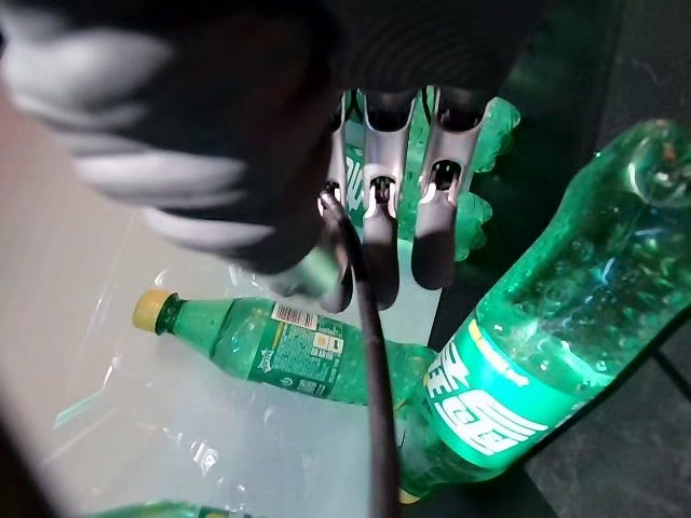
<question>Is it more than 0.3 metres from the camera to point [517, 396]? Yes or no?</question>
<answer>no</answer>
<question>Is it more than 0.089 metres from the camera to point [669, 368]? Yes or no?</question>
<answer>yes</answer>
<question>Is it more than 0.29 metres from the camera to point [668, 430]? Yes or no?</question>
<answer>no</answer>
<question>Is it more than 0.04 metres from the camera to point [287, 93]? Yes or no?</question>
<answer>yes</answer>
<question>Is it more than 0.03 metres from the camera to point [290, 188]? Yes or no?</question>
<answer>yes</answer>
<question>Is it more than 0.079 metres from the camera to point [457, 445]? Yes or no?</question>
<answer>yes</answer>
